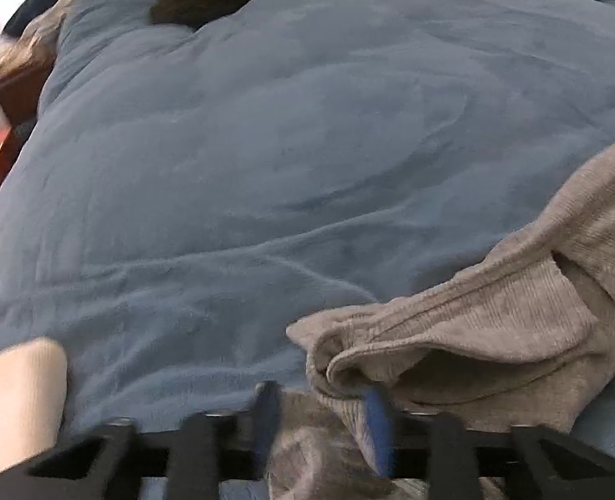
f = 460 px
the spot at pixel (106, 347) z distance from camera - 28 centimetres
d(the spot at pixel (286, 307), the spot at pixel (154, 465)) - 20 centimetres
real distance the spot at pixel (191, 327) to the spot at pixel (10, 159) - 173 centimetres
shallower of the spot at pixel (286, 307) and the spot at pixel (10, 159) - the spot at pixel (286, 307)
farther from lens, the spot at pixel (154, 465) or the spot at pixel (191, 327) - the spot at pixel (191, 327)
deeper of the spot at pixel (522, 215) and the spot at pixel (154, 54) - the spot at pixel (154, 54)
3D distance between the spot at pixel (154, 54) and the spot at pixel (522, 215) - 71 centimetres
